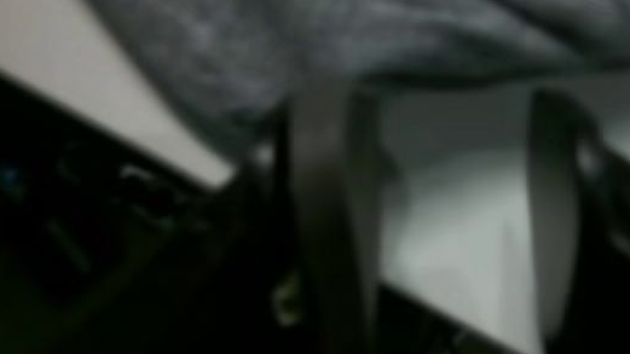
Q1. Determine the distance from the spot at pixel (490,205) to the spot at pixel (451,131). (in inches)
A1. 0.7 inches.

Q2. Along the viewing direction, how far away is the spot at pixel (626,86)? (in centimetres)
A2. 11.4 centimetres.

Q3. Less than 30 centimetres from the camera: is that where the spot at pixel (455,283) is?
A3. Yes.

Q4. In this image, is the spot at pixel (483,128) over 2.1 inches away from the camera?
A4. Yes.

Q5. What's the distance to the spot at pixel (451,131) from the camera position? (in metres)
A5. 0.121 metres.

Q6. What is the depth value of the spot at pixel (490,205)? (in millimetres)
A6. 124 millimetres.

